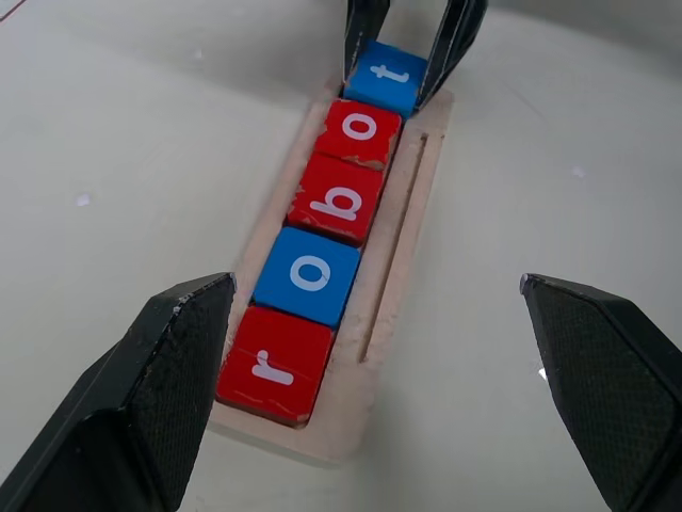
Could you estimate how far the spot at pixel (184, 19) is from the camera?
approximately 21.1 centimeters
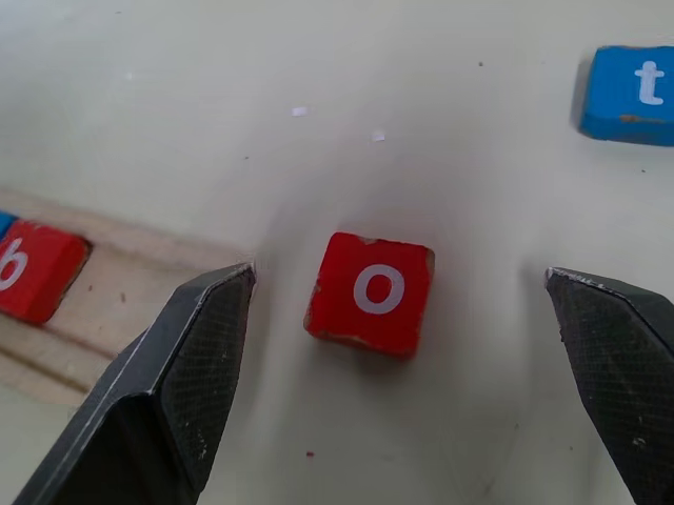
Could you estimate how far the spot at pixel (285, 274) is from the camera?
approximately 11.7 centimeters
